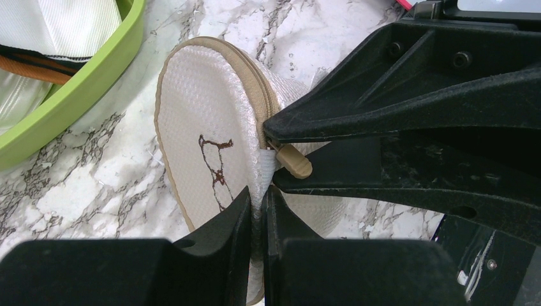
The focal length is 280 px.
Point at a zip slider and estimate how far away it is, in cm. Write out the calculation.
Location: (295, 162)
Endpoints: (276, 142), (309, 175)
Size in the image = √((309 - 276)² + (175 - 142)²) = 47 px
True size ≈ 2.1 cm
Depth = focal length × true size / size in the image = 280 × 2.1 / 47 = 12.5 cm
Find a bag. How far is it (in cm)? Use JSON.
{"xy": [220, 94], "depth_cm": 14.2}
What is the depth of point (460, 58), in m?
0.105
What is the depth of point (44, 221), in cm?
27.3
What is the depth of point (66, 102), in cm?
23.6
